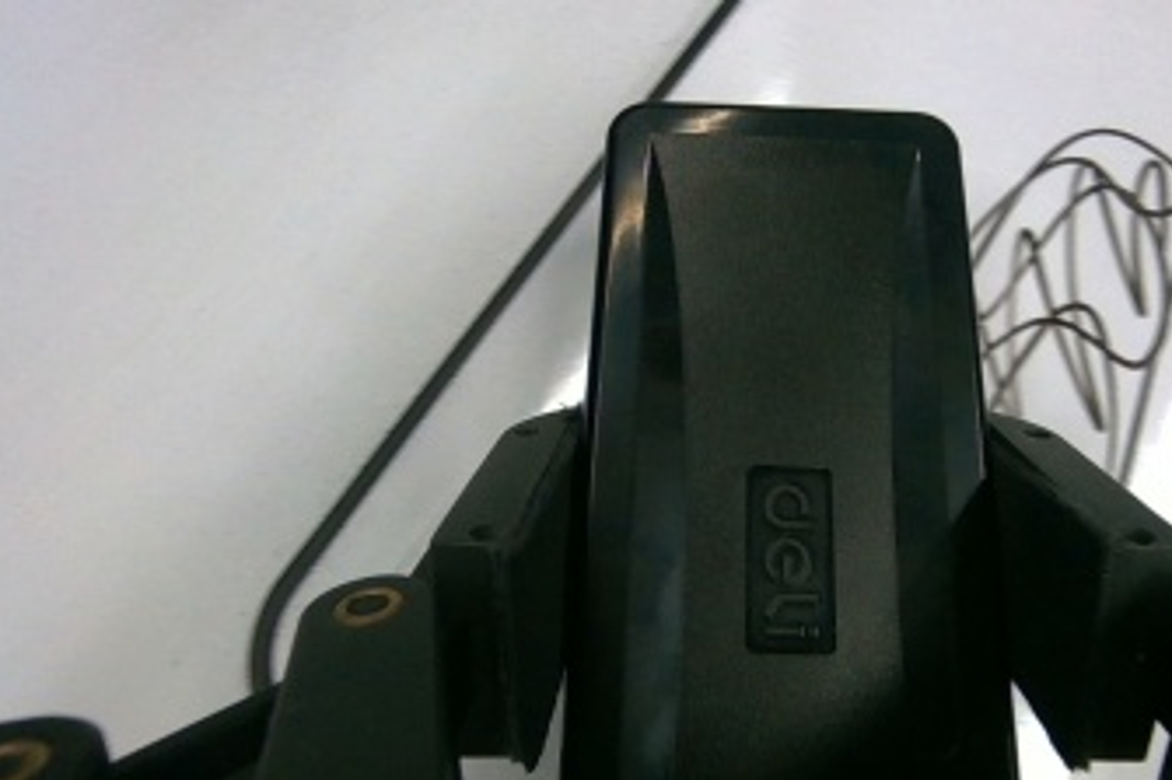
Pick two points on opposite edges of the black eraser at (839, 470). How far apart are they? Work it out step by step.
Actual size ≈ 4.0 cm
Endpoints: (592, 470), (981, 470)
Size in pixels = 981 - 592 = 389 px
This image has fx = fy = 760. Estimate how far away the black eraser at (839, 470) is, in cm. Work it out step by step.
Depth = focal length × actual size / size in pixels = 760 × 4.0 / 389 = 7.8 cm
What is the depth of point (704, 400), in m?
0.080
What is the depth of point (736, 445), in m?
0.079
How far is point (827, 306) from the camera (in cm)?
8.5
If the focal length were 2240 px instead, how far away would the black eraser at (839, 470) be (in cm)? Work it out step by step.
Depth = focal length × actual size / size in pixels = 2240 × 4.0 / 389 = 23.0 cm
